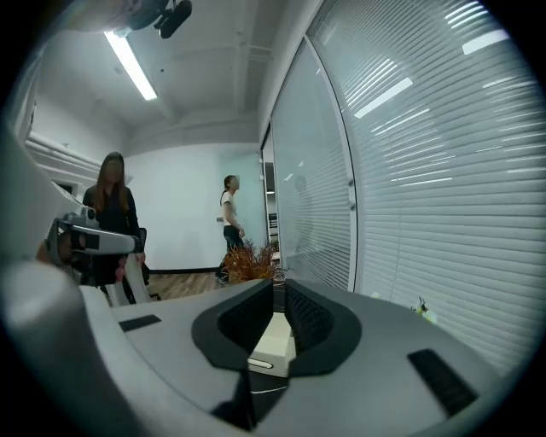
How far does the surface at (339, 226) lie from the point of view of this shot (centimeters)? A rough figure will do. Roughly 56 centimeters
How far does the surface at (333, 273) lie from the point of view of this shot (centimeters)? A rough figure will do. Roughly 62 centimeters
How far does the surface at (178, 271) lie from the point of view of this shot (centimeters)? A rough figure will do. Roughly 212 centimeters
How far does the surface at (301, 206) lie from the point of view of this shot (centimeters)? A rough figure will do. Roughly 93 centimeters
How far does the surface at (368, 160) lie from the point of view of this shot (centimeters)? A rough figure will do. Roughly 38 centimeters
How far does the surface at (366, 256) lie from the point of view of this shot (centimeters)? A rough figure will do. Roughly 42 centimeters
